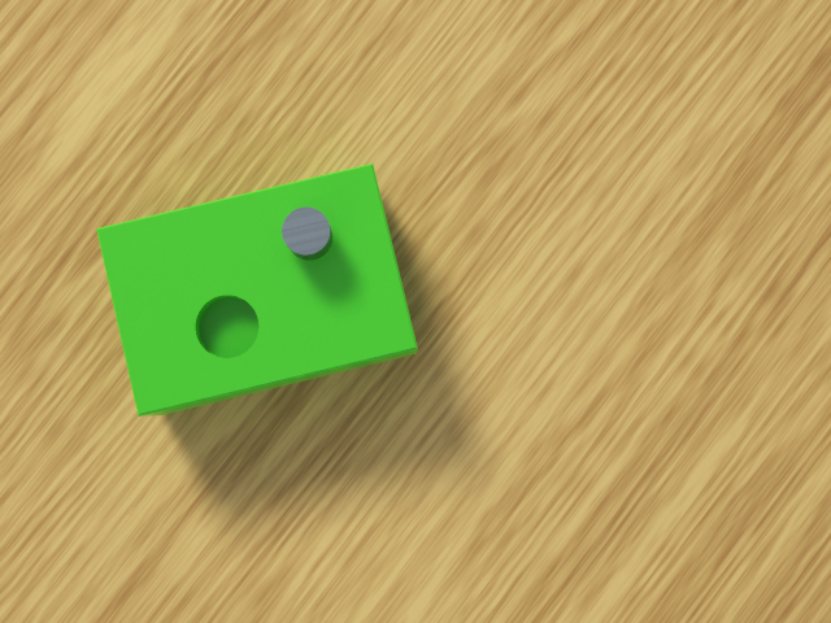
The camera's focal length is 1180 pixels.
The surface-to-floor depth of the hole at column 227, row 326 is 0.6cm.
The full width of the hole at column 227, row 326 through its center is 1.5cm.
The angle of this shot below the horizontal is 85 deg.
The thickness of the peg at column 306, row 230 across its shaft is 1.1cm.
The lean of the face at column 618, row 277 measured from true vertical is 90 deg.
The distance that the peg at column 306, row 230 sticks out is 1.0cm.
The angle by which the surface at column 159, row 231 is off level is 0 deg.
